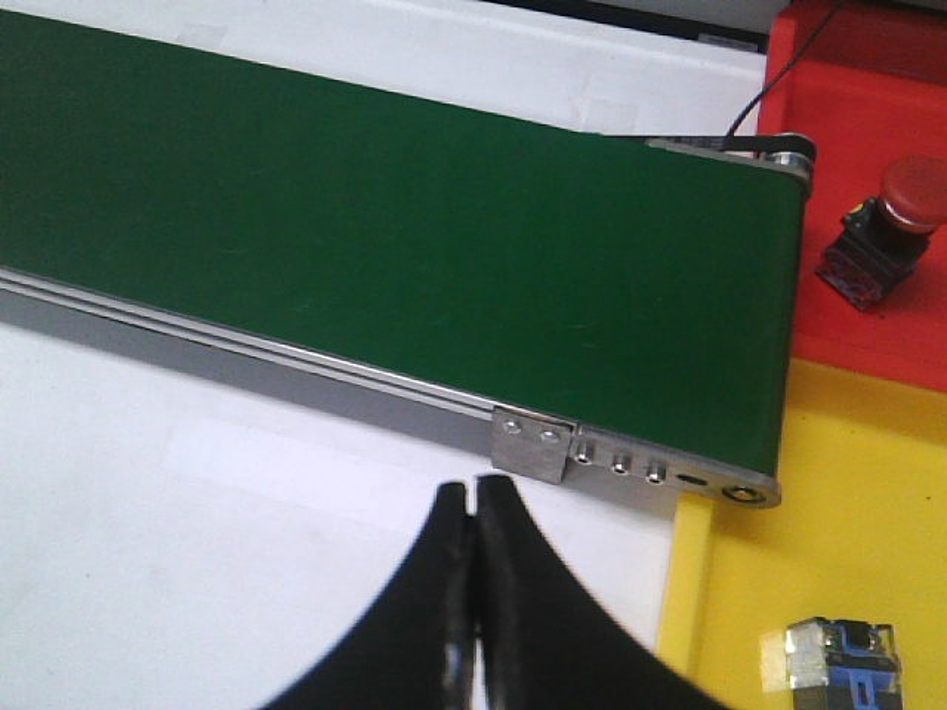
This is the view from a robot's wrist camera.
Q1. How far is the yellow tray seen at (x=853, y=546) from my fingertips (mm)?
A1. 273 mm

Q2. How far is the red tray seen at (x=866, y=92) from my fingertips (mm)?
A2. 448 mm

